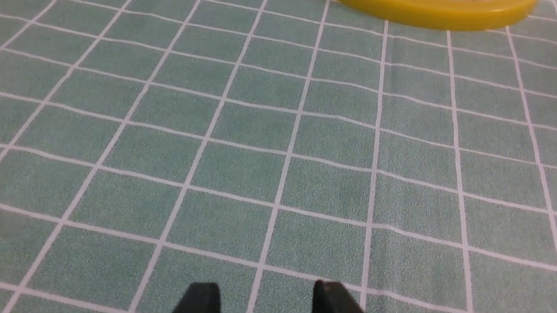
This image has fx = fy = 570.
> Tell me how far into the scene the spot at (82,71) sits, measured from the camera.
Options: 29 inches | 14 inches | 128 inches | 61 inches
14 inches
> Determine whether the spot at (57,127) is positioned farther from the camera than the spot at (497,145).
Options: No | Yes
No
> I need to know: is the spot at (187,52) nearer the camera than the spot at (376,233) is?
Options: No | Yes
No
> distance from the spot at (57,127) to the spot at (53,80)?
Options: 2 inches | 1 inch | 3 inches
2 inches
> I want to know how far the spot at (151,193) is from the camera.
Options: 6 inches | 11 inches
11 inches
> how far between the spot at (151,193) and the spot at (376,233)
5 inches
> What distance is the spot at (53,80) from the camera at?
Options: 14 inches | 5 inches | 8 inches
14 inches
